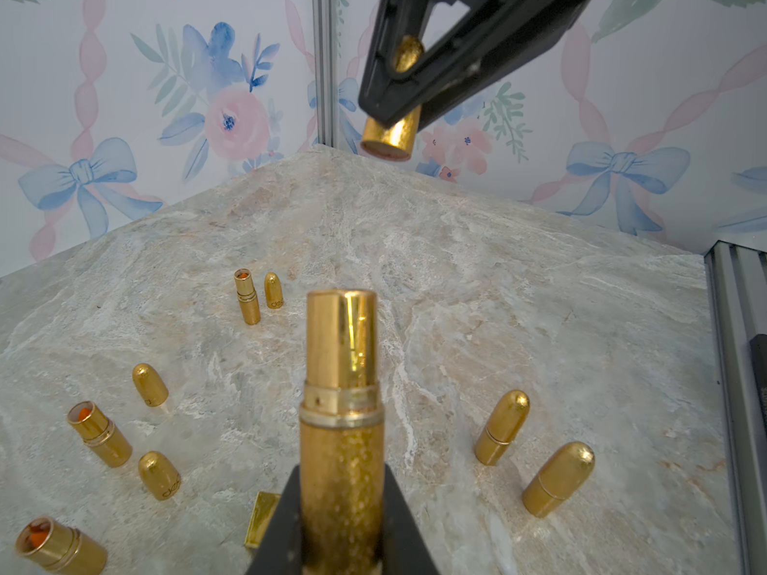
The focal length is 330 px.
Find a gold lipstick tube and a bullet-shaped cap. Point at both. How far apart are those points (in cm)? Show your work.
Gold lipstick tube: pixel (340, 408), depth ≈ 6.5 cm
Bullet-shaped cap: pixel (149, 384), depth ≈ 27.3 cm
Gap across the image ≈ 16.9 cm
Depth gap = 27.3 - 6.5 = 20.8 cm
Distance = √(gap across the image² + depth gap²) = √(16.9² + 20.8²) = 26.8 cm
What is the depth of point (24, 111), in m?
0.39
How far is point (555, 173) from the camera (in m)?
0.55
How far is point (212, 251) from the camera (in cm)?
45.7
